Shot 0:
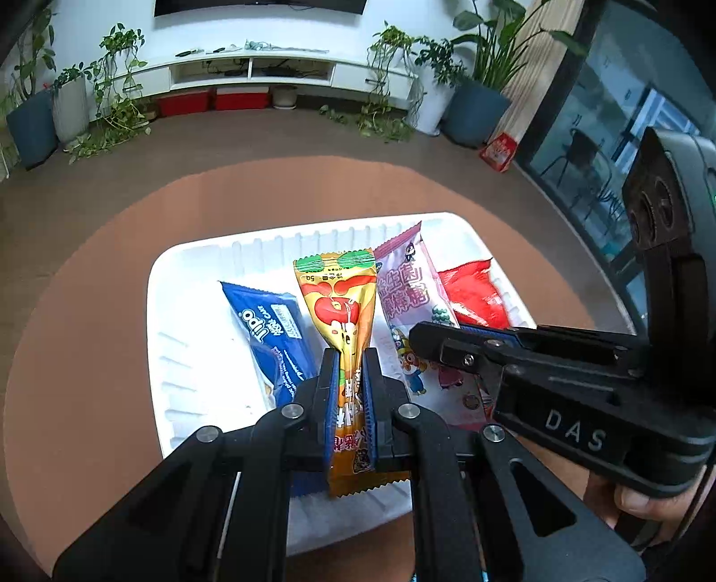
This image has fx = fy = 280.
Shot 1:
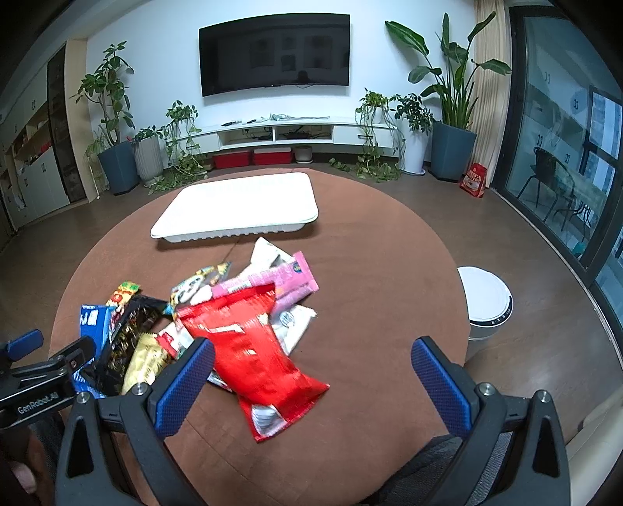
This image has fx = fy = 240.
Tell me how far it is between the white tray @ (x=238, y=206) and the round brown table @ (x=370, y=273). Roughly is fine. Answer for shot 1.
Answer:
Around 26 cm
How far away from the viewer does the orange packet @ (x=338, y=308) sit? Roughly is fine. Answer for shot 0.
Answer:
Around 13 cm
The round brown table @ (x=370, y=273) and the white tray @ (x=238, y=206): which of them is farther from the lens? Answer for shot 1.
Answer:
The white tray
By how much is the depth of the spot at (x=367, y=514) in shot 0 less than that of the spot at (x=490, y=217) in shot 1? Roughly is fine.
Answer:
134 cm
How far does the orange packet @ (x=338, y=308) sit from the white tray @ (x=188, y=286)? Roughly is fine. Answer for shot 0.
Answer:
Around 13 cm
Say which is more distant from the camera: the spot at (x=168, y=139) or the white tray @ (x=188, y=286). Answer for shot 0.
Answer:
The spot at (x=168, y=139)
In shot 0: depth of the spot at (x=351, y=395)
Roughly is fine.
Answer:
Around 11 cm
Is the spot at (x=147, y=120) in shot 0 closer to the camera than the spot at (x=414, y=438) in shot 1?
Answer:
No
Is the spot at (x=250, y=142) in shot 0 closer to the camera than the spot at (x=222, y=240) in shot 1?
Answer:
No
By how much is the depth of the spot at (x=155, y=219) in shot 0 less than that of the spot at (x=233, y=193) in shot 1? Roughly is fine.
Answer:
19 cm
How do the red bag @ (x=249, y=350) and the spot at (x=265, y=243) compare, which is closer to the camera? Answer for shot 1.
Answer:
The red bag @ (x=249, y=350)
